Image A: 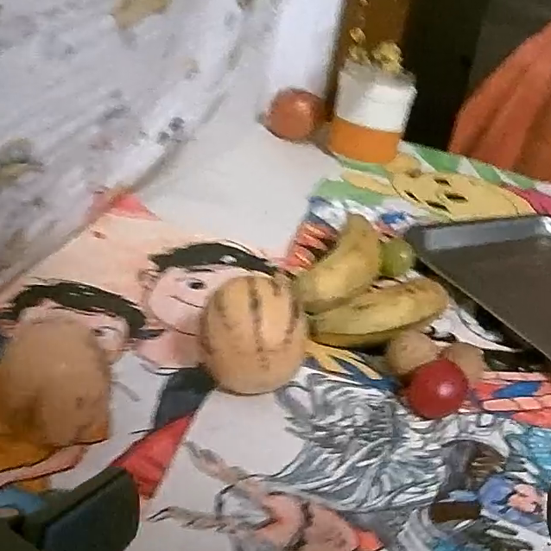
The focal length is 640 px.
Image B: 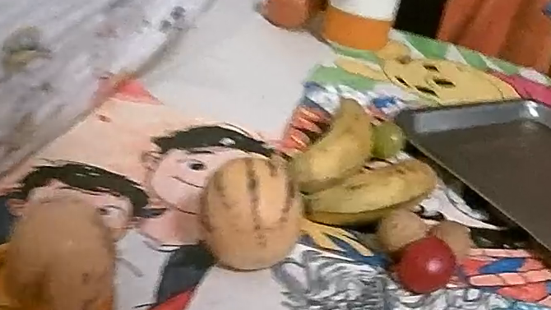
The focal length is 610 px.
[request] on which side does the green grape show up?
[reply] right
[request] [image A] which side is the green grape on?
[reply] right
